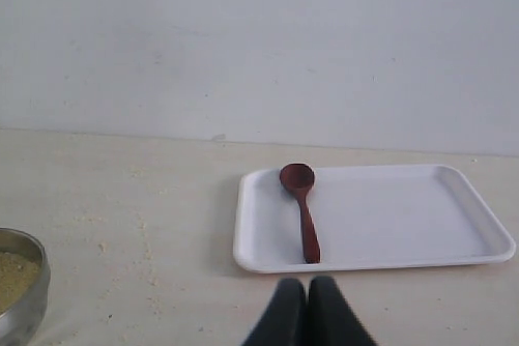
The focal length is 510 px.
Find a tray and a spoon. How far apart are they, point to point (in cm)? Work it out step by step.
Tray: at (395, 220), depth ~ 53.4 cm
Spoon: at (304, 210), depth ~ 52.9 cm
Offset across the image ~ 9.6 cm
Depth offset = 53.4 - 52.9 = 0.5 cm
Distance = sqrt(offset across the image**2 + depth offset**2) = sqrt(9.6**2 + 0.5**2) = 9.6 cm
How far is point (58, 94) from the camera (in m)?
0.720
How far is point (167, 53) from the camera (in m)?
0.669
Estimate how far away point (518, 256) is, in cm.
48.3
